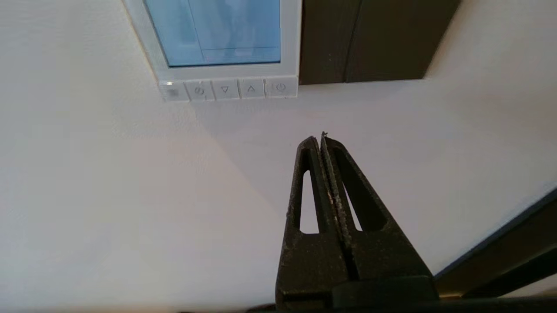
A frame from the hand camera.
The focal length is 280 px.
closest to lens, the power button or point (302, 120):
The power button
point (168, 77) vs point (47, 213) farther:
Point (47, 213)
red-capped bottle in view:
No
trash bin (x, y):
Not in view
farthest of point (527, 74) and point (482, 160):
Point (482, 160)
